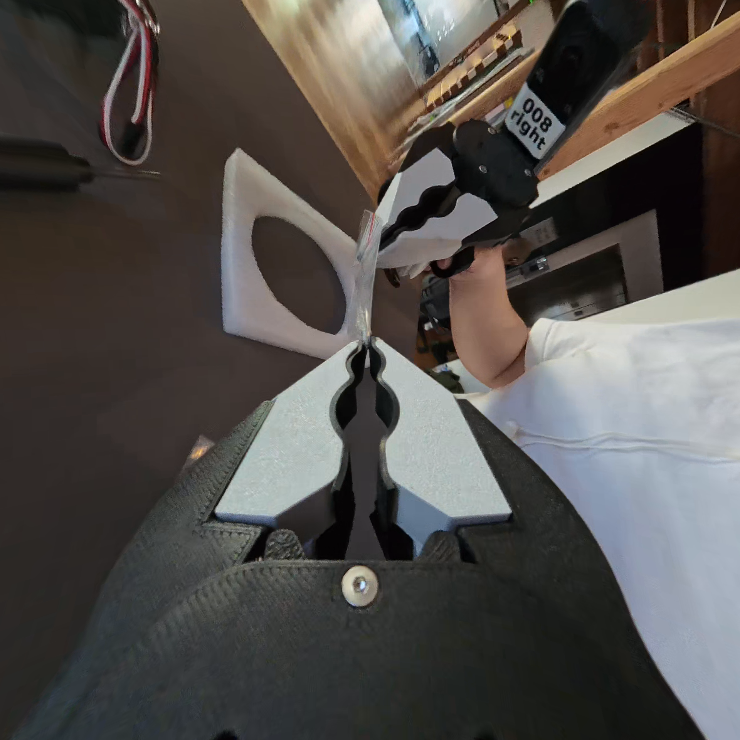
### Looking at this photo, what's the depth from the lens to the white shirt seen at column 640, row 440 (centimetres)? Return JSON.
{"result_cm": 22.3}

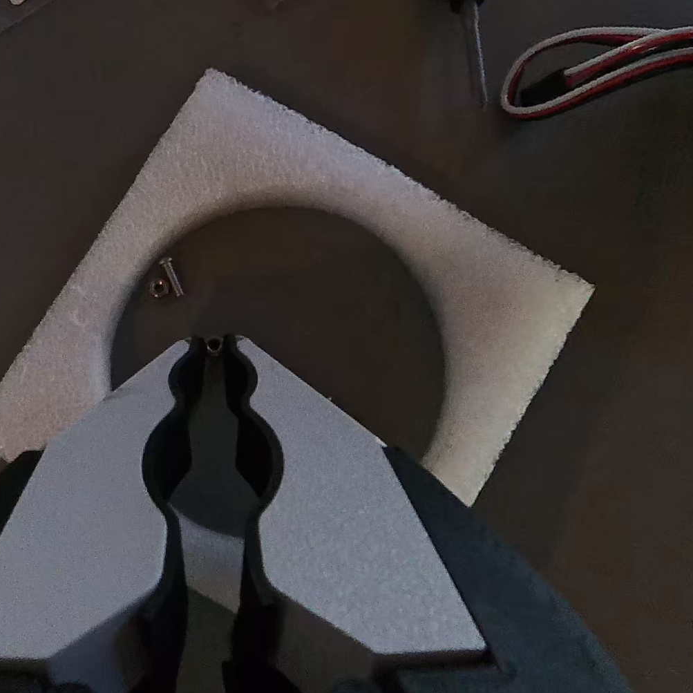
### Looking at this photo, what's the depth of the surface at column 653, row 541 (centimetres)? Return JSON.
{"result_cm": 16.7}

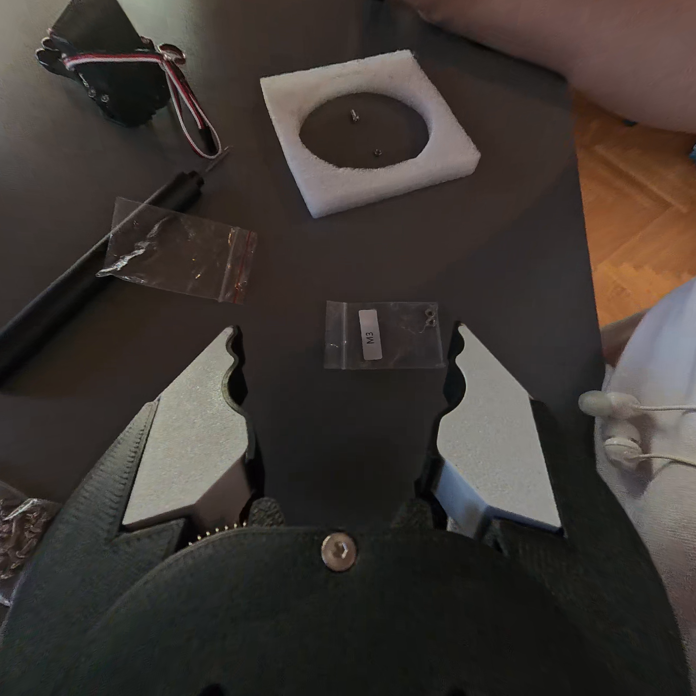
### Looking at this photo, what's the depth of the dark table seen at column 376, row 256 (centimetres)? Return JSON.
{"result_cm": 17.7}

